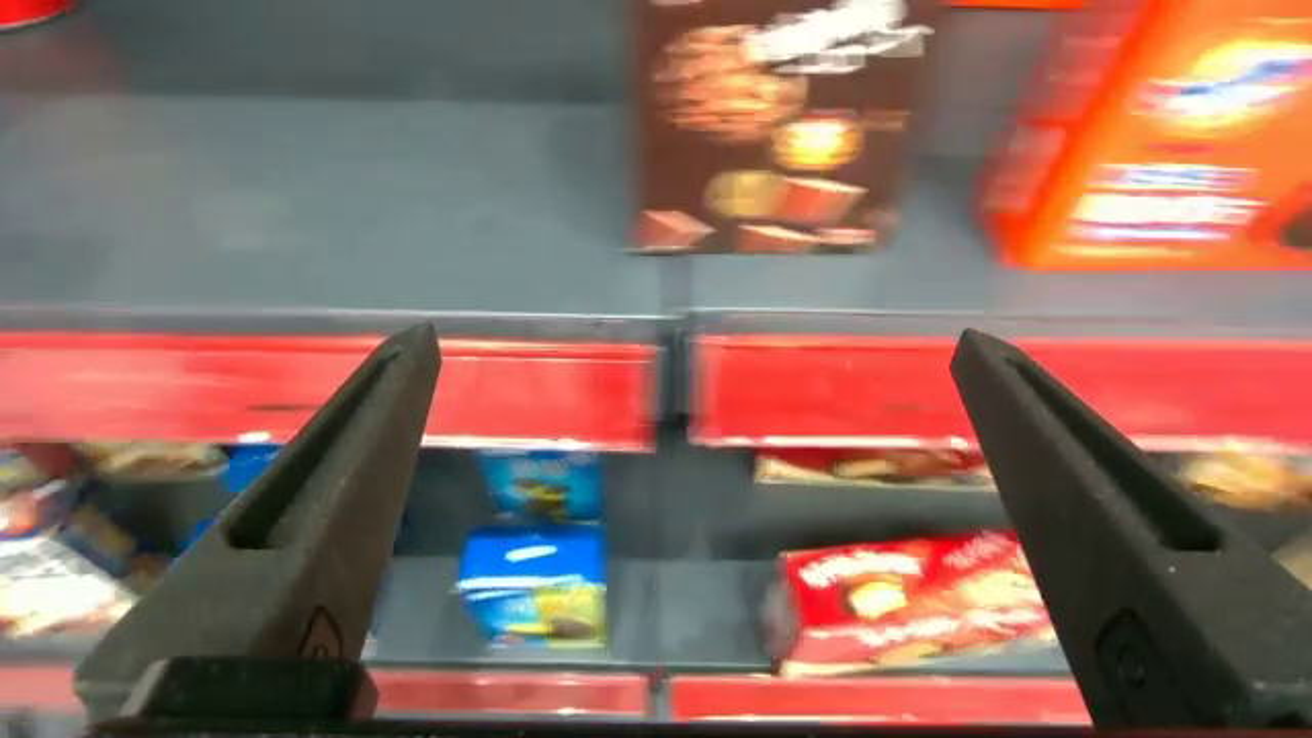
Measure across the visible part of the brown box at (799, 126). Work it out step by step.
Real size ≈ 8.1 cm
Endpoints: (638, 126), (907, 126)
Size in the image = 907 - 638 = 269 px
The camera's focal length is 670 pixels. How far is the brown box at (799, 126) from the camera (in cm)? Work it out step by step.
Depth = focal length * real size / size in the image = 670 * 8.1 / 269 = 20.2 cm
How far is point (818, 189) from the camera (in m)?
0.218
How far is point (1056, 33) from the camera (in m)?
0.337
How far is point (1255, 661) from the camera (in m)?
0.064
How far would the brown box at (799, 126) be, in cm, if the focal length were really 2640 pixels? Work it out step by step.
Depth = focal length * real size / size in the image = 2640 * 8.1 / 269 = 79.5 cm
